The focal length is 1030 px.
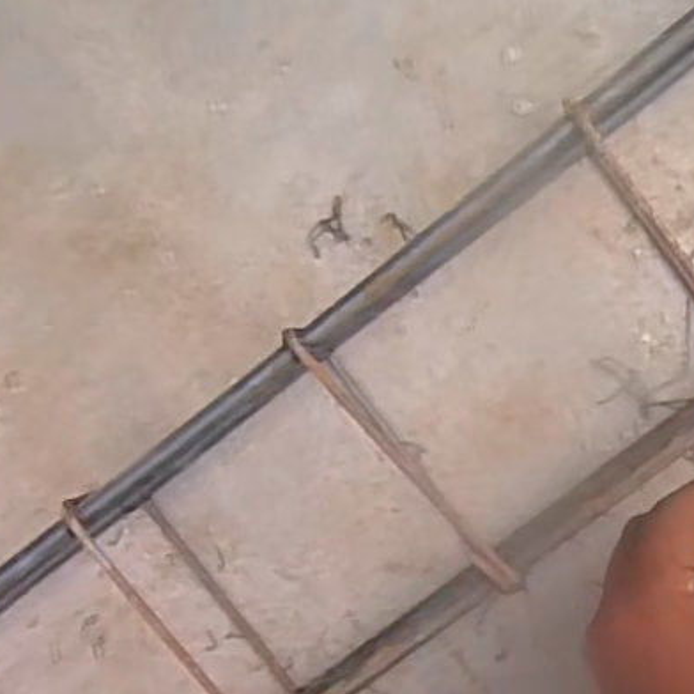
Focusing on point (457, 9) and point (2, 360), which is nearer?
point (457, 9)

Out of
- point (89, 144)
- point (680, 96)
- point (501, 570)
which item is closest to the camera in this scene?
point (501, 570)

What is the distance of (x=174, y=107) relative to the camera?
503 millimetres

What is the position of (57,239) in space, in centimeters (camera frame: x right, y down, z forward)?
(-13.6, -4.9, 51.5)

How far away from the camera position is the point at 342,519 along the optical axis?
0.49 m

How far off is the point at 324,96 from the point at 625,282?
0.531 ft

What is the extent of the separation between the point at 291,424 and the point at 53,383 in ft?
0.39

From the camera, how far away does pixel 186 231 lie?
504mm

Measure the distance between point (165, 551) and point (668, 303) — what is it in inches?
10.60

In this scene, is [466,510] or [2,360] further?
[2,360]

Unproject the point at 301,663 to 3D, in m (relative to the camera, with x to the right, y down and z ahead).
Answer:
(-0.023, 0.157, 0.500)

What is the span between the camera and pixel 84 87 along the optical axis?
50.8 centimetres

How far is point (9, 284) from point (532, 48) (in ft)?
0.89

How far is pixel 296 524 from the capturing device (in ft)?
1.61

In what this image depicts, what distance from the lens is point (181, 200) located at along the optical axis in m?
0.50

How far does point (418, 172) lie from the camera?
484 millimetres

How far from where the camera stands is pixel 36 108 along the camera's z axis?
512 millimetres

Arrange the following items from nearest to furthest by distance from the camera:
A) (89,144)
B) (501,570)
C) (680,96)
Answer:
(501,570)
(680,96)
(89,144)

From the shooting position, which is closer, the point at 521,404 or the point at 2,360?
the point at 521,404

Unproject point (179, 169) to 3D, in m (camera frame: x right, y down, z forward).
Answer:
(-0.077, -0.081, 0.504)

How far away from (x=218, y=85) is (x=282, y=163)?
0.148 ft

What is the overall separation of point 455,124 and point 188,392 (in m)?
0.17

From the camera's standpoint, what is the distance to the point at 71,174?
1.685 feet
